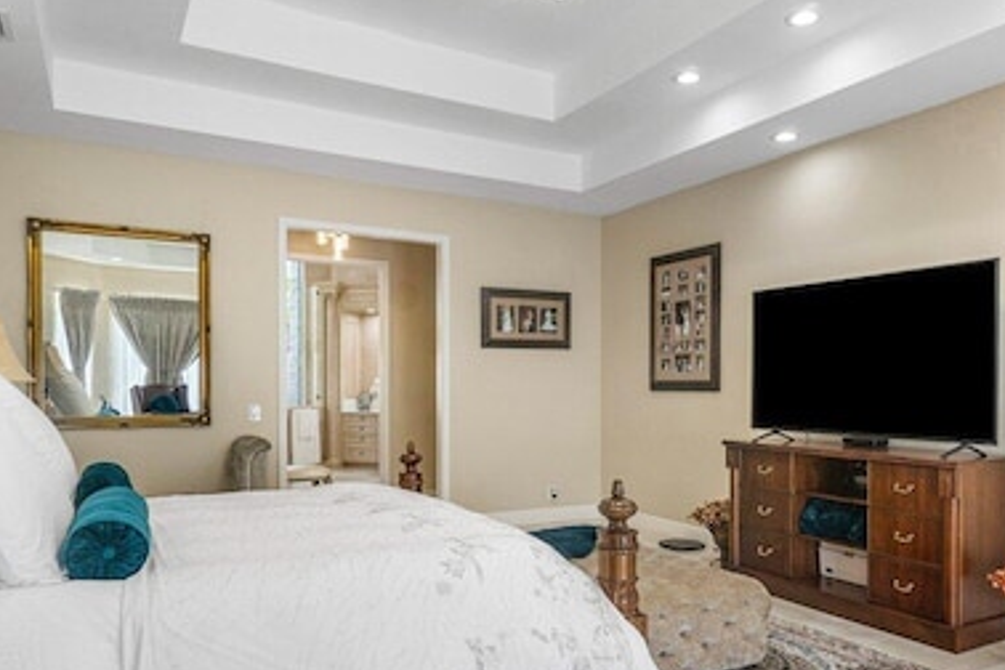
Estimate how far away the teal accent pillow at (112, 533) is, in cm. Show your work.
Edge pixels: (109, 486), (109, 581)
True span ≈ 21.8 cm
Apparent span = 581 - 486 = 95 px
Focal length ≈ 780 px
Distance = focal length * true span / apparent span = 780 * 21.8 / 95 = 179.0 cm
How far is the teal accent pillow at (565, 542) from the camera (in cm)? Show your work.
Edge pixels: (532, 535), (598, 532)
True span ≈ 34.7 cm
Apparent span = sqrt((598 - 532)^2 + (535 - 532)^2) = 66 px
Distance = focal length * true span / apparent span = 780 * 34.7 / 66 = 410.1 cm
